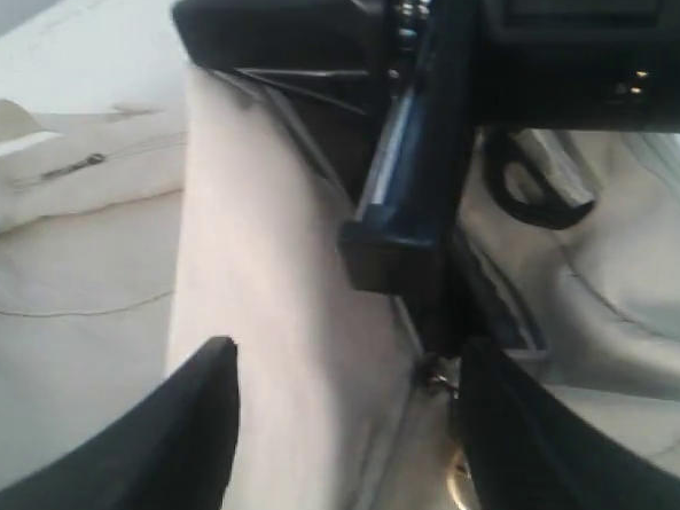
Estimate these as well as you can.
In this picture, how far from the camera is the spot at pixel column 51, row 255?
319 mm
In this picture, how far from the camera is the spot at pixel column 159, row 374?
275 mm
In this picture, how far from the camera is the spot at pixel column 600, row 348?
208 mm
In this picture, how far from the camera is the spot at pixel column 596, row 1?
119 mm
